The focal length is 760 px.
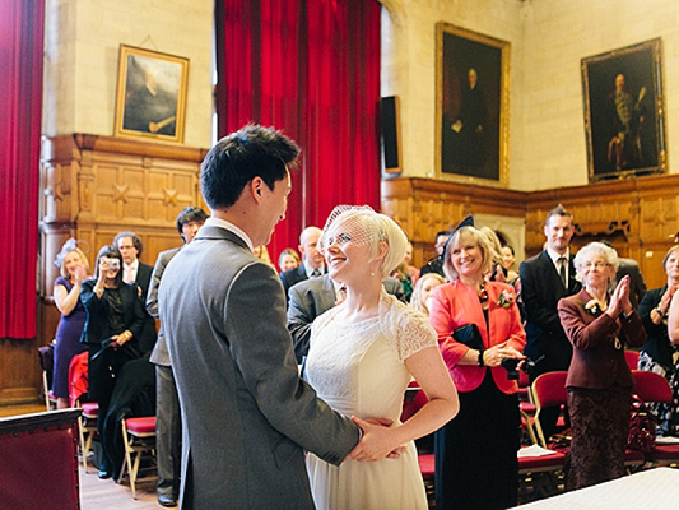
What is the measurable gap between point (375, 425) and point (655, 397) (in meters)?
3.24

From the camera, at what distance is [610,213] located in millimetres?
13105

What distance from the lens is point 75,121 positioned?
9332 mm

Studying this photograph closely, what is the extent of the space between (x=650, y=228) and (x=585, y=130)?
214 cm

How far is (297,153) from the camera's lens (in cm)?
205

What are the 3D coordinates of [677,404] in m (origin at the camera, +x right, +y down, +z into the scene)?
(2.08, 0.92, 4.64)

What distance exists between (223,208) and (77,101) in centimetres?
809

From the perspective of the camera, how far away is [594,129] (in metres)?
13.3

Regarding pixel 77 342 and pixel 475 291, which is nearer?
pixel 475 291

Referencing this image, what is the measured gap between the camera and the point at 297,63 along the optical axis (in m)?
11.9

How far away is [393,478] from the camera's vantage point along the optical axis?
7.78ft

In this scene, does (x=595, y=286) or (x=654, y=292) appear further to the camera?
(x=654, y=292)

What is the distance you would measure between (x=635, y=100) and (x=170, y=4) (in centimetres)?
775

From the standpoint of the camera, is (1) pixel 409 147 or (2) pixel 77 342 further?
(1) pixel 409 147

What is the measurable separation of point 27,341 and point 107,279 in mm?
3781

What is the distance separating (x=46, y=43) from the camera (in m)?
9.63

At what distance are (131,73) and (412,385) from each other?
22.3 ft

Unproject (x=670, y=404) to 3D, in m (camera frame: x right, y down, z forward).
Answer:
(2.19, 0.99, 4.98)

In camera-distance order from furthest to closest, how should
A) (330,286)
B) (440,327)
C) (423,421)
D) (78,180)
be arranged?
(78,180), (330,286), (440,327), (423,421)

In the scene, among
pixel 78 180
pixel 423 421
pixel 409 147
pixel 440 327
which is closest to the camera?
pixel 423 421

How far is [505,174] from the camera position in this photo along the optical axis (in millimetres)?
14044

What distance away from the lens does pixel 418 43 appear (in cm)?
1282

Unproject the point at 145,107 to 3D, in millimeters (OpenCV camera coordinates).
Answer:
(-2528, -1922, 9890)
